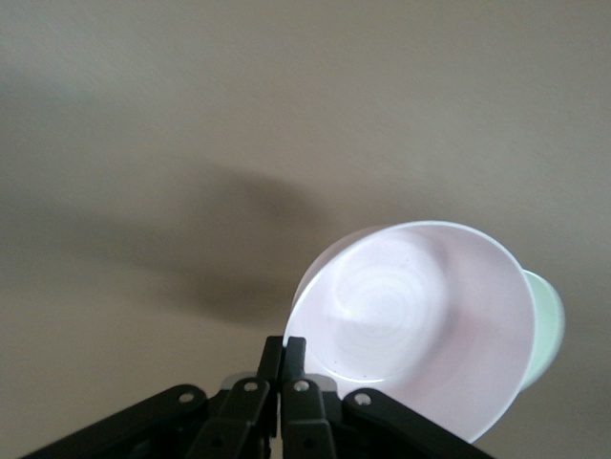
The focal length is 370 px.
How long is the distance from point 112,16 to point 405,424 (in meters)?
0.280

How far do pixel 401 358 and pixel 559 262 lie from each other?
0.702 feet

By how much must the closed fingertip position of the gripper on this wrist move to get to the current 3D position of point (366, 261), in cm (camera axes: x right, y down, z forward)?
(4.1, -4.7, 3.3)

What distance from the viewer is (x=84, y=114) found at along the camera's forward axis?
24.7cm

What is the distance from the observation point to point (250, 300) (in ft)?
0.966

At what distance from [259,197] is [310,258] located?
6.3cm

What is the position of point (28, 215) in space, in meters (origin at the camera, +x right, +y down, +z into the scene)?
(-0.196, -0.013, 0.256)

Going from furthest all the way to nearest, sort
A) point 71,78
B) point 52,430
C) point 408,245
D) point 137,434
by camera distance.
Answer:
1. point 52,430
2. point 71,78
3. point 408,245
4. point 137,434

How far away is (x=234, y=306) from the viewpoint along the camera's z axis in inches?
11.56

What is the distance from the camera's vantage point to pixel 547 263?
1.075 feet

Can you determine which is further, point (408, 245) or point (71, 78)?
point (71, 78)

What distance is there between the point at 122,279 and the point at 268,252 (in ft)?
0.364

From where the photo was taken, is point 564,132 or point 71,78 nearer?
point 71,78

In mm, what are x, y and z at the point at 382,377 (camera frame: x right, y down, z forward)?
(42, 82, 210)

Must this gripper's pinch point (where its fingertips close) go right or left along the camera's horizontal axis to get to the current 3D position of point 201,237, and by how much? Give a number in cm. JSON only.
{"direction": "left", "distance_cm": 7.0}

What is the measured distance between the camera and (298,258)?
292 millimetres

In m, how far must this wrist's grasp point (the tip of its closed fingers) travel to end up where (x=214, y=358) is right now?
0.158

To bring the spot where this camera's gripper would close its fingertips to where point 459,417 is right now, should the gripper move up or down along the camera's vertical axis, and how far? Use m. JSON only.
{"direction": "down", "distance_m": 0.030}

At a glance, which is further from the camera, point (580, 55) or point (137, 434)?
point (580, 55)

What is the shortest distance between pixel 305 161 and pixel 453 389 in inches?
6.97

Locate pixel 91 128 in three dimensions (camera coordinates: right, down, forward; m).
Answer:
(-0.148, -0.071, 0.249)

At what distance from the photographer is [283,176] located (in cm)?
27.6

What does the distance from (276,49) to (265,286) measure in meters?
0.174

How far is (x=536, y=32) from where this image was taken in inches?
10.92

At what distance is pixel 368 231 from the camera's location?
180 millimetres

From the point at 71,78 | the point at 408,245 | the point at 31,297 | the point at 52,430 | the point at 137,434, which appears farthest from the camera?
the point at 52,430

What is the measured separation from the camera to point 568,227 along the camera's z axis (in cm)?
32.2
